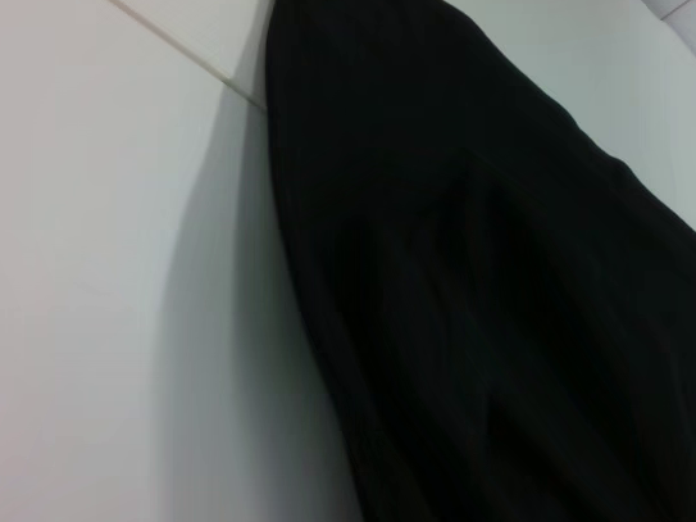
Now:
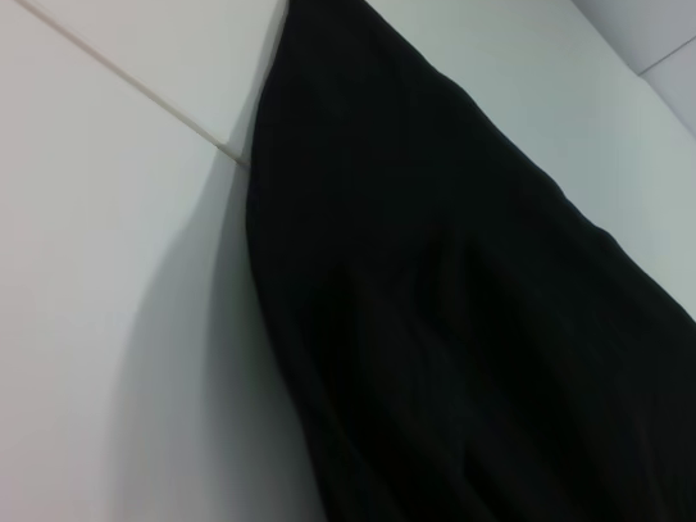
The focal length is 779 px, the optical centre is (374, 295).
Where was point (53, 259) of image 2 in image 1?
[56, 188]
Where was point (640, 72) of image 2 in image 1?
[662, 16]
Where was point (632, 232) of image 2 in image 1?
[653, 177]
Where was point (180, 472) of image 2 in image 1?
[190, 400]
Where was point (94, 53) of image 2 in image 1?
out of view
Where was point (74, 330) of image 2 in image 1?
[80, 258]
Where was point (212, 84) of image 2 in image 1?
[216, 17]
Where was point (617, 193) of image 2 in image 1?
[637, 137]
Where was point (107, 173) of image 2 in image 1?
[109, 104]
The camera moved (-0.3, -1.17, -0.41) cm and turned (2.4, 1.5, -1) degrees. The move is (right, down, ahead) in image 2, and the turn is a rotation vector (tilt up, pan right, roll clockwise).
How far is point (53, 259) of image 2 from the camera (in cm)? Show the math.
Same point in image 1: (56, 188)
Lens distortion: small
With the camera's turn undone = (56, 188) rotated by (-2.4, -1.5, 1) degrees = (35, 214)
Parallax in y = 214 − 259 = -45 px
Pixels from centre = 214 − 295 = -81 px
Depth = (focal length × move down − pixels from centre × move ahead) ÷ parallax = (779 × (-1.17) − (-81) × (-0.41)) ÷ (-45) = (-911.43 − 33.21) ÷ (-45) = -944.64 ÷ (-45) = 21.0 cm
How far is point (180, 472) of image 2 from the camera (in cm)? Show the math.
Same point in image 1: (190, 400)
Lens distortion: small
With the camera's turn undone = (190, 400) rotated by (-2.4, -1.5, 1) degrees = (165, 431)
Parallax in y = 431 − 472 = -41 px
Pixels from centre = 431 − 295 = 136 px
Depth = (focal length × move down − pixels from centre × move ahead) ÷ parallax = (779 × (-1.17) − 136 × (-0.41)) ÷ (-41) = (-911.43 − (-55.76)) ÷ (-41) = -855.67 ÷ (-41) = 20.9 cm
